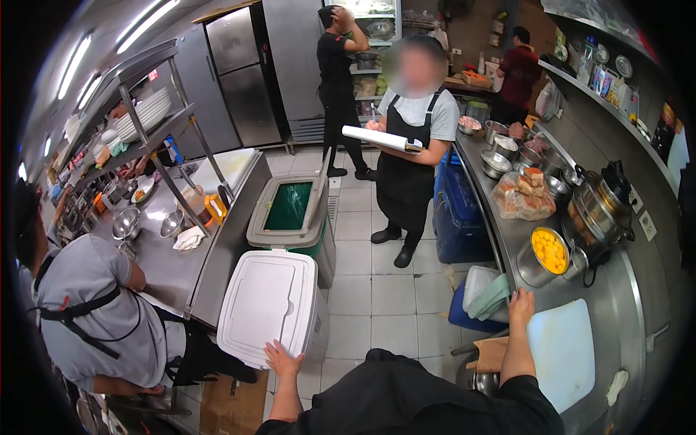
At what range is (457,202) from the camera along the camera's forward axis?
127.0 cm

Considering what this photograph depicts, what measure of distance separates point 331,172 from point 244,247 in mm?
1519

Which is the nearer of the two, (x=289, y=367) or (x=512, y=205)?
(x=289, y=367)

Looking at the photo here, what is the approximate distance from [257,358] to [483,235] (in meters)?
1.455

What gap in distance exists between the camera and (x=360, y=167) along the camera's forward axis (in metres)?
2.266

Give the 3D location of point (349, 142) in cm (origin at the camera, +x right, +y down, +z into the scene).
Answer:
(-7.2, -72.7, 201.0)

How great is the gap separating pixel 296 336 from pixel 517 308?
759 mm

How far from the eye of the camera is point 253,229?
1.065 m

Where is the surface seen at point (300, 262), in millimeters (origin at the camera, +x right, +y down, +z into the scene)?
(-238, 182, 915)

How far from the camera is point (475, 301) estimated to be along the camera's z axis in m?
0.911

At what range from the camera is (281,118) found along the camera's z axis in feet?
7.956

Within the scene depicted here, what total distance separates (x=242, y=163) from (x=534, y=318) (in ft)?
4.894

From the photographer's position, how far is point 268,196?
1230 mm

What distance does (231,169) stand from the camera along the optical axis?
1034 millimetres

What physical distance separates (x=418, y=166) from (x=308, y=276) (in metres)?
0.673

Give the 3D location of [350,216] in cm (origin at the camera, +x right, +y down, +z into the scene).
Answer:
(-5.8, -3.1, 206.6)

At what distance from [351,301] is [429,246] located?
777mm

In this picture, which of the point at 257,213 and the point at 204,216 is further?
the point at 257,213

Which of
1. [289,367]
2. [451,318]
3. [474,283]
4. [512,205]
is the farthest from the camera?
[451,318]

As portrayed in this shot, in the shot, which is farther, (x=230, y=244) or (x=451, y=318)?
(x=451, y=318)

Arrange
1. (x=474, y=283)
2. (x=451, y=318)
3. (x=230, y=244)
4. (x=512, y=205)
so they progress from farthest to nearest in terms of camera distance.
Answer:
(x=451, y=318), (x=474, y=283), (x=230, y=244), (x=512, y=205)

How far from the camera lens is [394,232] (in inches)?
69.41

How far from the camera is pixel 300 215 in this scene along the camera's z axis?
57.32 inches
